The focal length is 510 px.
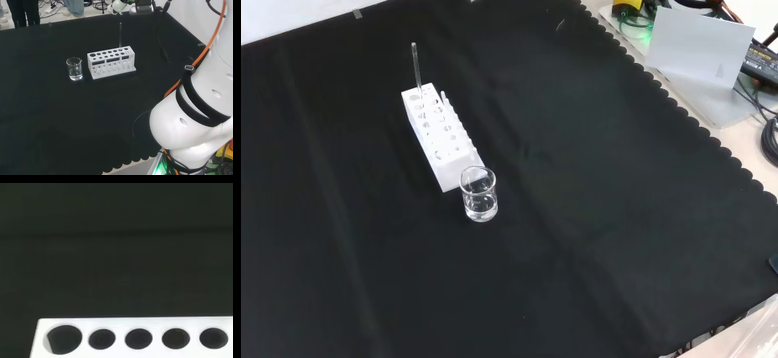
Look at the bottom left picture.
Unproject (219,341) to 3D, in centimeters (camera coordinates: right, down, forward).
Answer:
(8.1, 5.6, 40.2)

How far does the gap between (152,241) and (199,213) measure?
7.2cm

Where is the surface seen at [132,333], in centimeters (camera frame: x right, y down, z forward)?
(1.3, 5.0, 41.3)

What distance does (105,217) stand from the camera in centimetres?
63.9

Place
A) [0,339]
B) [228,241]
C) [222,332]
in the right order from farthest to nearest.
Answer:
[228,241], [0,339], [222,332]

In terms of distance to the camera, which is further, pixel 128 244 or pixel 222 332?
pixel 128 244

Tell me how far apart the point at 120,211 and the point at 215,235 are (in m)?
0.124

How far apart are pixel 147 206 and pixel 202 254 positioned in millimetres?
111

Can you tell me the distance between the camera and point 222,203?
0.634 m

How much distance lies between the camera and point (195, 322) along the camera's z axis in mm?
396

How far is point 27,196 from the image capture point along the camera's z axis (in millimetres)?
687

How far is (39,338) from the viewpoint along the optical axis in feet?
1.322

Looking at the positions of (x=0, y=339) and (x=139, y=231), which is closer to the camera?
(x=0, y=339)

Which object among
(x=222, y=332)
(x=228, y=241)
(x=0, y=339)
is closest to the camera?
(x=222, y=332)

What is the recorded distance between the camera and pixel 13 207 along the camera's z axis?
2.200ft

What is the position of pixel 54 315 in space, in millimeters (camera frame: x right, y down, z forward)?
(-64, 47, 535)

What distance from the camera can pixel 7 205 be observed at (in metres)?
0.676

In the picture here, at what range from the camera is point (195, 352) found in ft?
1.233

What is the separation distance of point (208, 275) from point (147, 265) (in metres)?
0.068

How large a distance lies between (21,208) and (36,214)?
25mm

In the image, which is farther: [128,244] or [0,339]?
[128,244]

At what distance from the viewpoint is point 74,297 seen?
54.9 centimetres

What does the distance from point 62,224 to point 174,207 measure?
0.458ft
